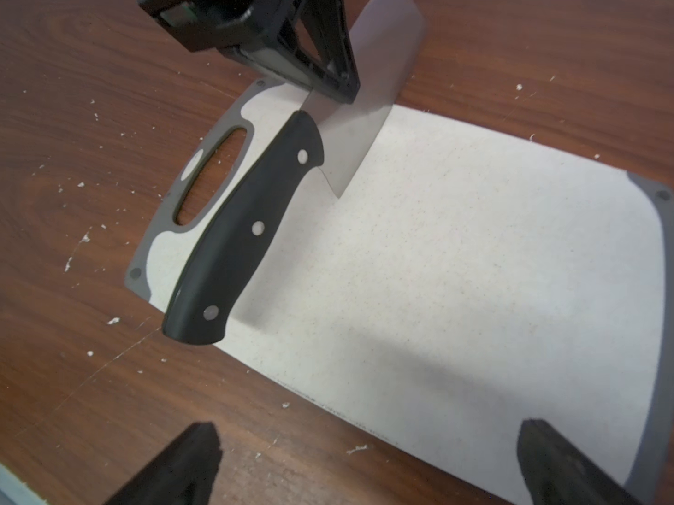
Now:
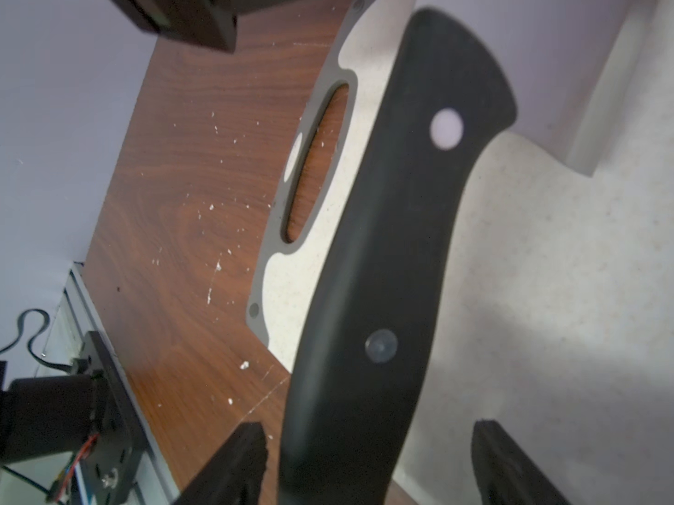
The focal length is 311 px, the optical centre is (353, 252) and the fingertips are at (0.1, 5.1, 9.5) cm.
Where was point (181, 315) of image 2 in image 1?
[15, 282]
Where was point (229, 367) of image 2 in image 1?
[93, 324]
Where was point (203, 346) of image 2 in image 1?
[52, 310]
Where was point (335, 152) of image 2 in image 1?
[232, 168]
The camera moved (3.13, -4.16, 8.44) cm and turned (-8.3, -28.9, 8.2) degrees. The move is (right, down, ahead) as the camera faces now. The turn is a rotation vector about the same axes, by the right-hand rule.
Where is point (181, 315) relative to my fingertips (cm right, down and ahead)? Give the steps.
Match in image 1: (15, 282)
Lens distortion: small
Corrected for the turn = (15, 282) rotated by (8.3, 28.9, -8.2) degrees = (253, 259)
Parallax in x = 253 − 181 = 72 px
Pixels from centre = 253 − 353 = -100 px
Depth = (focal length × move right − pixels from centre × move ahead) ÷ parallax = (311 × 3.13 − (-100) × 8.44) ÷ 72 = (973.43 − (-844)) ÷ 72 = 1817.43 ÷ 72 = 25.2 cm
Right of the camera ≈ -14.0 cm
Down from the camera ≈ 4.8 cm
From the fingertips = (right, down, depth) − fingertips = (-14.0, 4.8, 25.2) − (0.1, 5.1, 9.5) = (-14.1, -0.3, 15.7) cm
Between the fingers? no
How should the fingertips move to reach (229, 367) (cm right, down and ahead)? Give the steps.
Match in image 1: (93, 324)
Lens distortion: small
Corrected for the turn = (93, 324) rotated by (8.3, 28.9, -8.2) degrees = (302, 285)
Parallax in y = 285 − 367 = -82 px
Pixels from centre = 285 − 252 = 33 px
Depth = (focal length × move down − pixels from centre × move ahead) ÷ parallax = (311 × (-4.16) − 33 × 8.44) ÷ (-82) = (-1293.76 − 278.52) ÷ (-82) = -1572.28 ÷ (-82) = 19.2 cm
Right of the camera ≈ -7.7 cm
Down from the camera ≈ 6.6 cm
From the fingertips = (right, down, depth) − fingertips = (-7.7, 6.6, 19.2) − (0.1, 5.1, 9.5) = (-7.8, 1.5, 9.7) cm
Between the fingers? no
